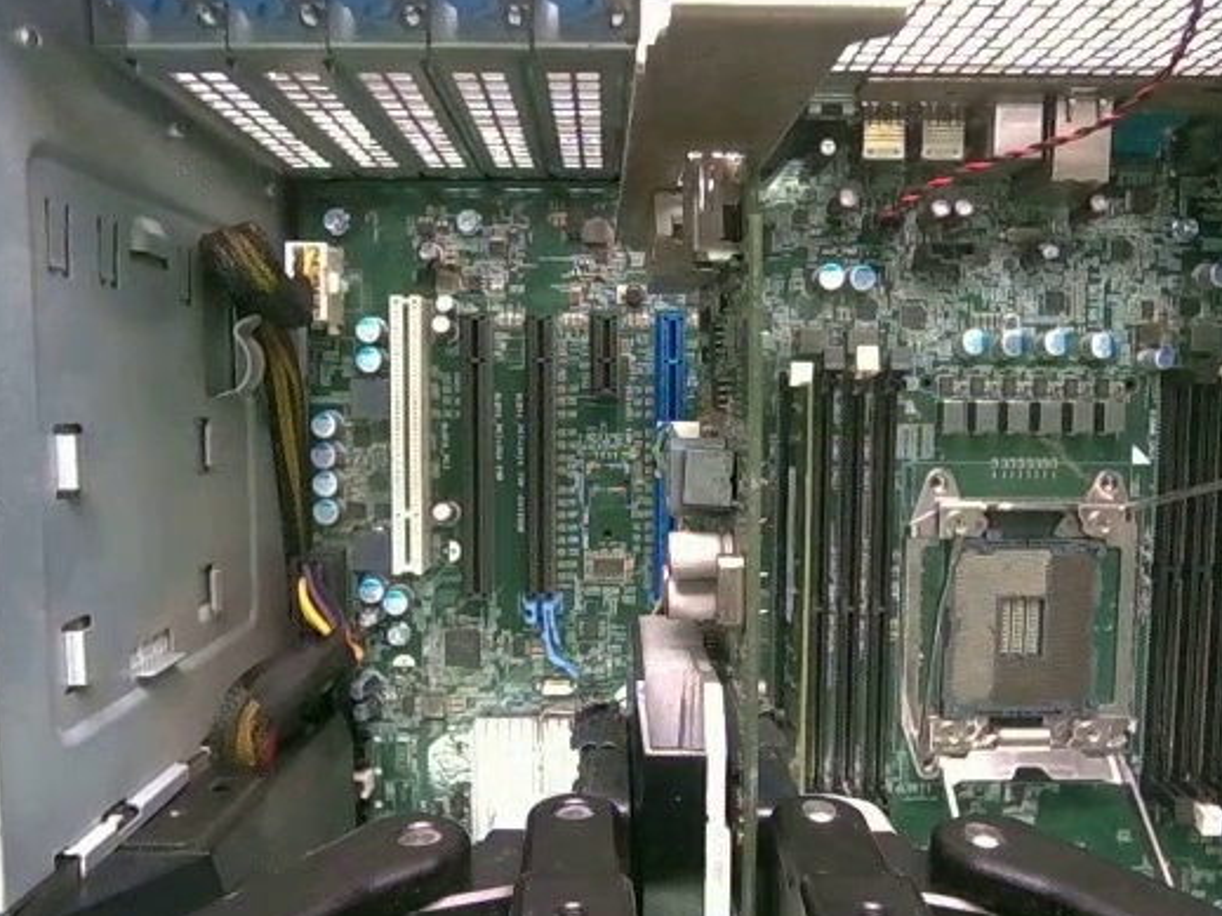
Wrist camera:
Do you think the empty CPU socket is too wide for the gripper fingers if they open to 1 inch?
=> yes
When the empty CPU socket is moved to the green motherboard located at (580,672), does it go right or left in the photo?
=> left
